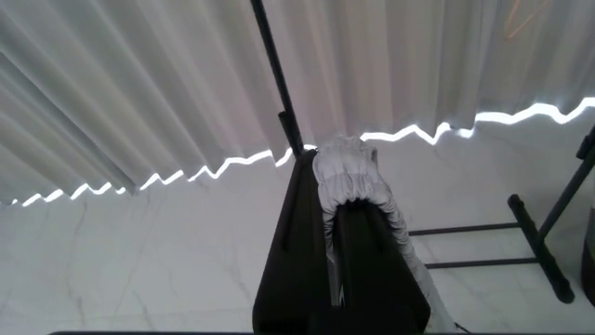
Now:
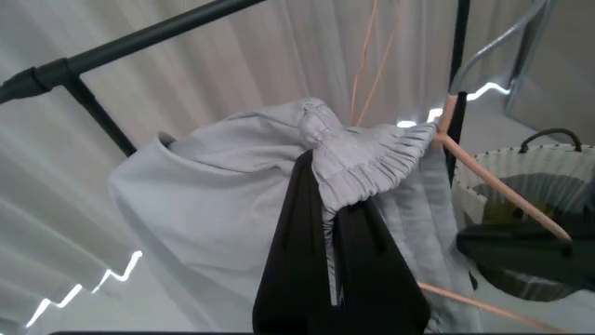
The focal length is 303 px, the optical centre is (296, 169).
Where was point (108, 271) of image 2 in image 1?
[204, 166]
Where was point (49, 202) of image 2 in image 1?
[178, 89]
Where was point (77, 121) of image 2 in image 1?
[216, 19]
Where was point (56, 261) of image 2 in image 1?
[170, 142]
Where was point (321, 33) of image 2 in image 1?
out of view
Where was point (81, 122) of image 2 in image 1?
[218, 20]
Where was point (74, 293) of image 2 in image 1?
[177, 175]
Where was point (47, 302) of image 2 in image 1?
[157, 177]
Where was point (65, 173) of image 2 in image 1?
[195, 67]
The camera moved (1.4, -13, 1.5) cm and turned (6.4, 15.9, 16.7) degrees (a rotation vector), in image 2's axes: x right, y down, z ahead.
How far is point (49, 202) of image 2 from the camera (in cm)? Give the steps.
Same point in image 1: (178, 89)
Lens distortion: small
Corrected for the turn = (178, 89) rotated by (-6.4, -15.9, -16.7) degrees = (53, 169)
Shift in y = 169 - 202 = -33 px
Pixels from centre = 169 - 169 = 0 px
Depth = (focal length * move down - pixels from centre * move ahead) / shift = (303 * (-13) - 0 * 1.5) / (-33) = (-3939 - 0) / (-33) = -3939 / (-33) = 119.4 cm
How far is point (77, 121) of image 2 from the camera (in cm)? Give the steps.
Same point in image 1: (216, 19)
Lens distortion: small
Corrected for the turn = (216, 19) rotated by (-6.4, -15.9, -16.7) degrees = (83, 85)
Shift in y = 85 - 121 = -36 px
Pixels from centre = 85 - 169 = -84 px
Depth = (focal length * move down - pixels from centre * move ahead) / shift = (303 * (-13) - (-84) * 1.5) / (-36) = (-3939 - (-126)) / (-36) = -3813 / (-36) = 105.9 cm
